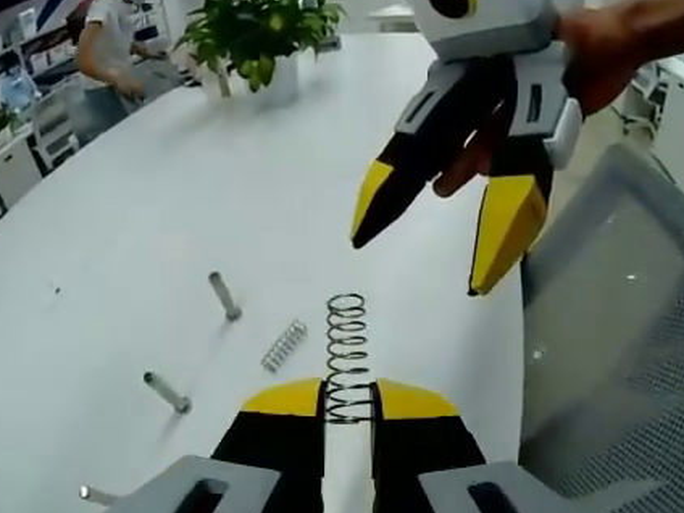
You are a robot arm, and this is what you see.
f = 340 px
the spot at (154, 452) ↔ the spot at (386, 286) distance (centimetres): 27
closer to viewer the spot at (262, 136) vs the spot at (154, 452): spot at (154, 452)
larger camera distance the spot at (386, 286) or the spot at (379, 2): spot at (379, 2)
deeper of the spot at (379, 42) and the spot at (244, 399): spot at (379, 42)
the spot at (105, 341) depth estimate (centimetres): 31
